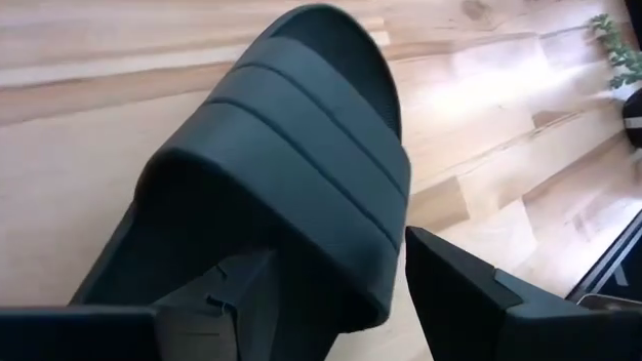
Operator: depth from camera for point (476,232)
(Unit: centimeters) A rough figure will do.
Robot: ~26 cm
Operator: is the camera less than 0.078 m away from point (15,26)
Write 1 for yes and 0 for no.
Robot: 0
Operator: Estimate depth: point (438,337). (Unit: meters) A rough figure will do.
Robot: ~0.08 m
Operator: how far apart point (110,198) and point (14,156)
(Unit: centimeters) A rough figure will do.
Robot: ~4 cm
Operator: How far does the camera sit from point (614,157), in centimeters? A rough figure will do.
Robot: ~41 cm
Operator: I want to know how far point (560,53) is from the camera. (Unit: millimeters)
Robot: ~370 mm
